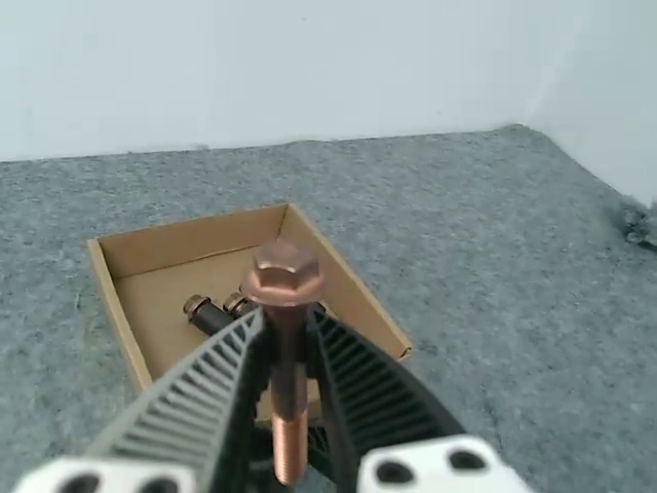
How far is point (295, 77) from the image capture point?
483 millimetres

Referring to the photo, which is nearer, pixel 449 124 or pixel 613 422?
pixel 613 422

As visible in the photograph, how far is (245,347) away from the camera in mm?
106

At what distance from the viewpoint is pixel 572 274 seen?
0.466 m

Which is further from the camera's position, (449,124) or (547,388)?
(449,124)

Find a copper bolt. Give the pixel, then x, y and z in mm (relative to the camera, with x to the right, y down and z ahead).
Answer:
(283, 338), at (-12, 24, 121)

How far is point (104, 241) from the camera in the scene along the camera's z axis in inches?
12.10

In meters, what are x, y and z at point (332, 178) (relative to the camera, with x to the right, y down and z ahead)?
(0.004, -0.075, 0.501)

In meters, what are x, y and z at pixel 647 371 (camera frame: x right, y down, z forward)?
(0.267, 0.104, 0.388)

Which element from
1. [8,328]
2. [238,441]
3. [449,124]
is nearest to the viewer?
[238,441]

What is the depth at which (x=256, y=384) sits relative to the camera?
0.338 feet

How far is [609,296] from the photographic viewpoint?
0.454 meters

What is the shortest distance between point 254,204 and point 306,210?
0.050 metres

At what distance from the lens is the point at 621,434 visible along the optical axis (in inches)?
13.10

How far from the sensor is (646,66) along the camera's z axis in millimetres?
580

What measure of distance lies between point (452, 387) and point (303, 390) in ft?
0.736

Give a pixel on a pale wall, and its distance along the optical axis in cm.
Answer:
(308, 62), 47.8 cm

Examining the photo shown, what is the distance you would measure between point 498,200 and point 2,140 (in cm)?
50.0

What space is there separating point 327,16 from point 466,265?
27.6cm
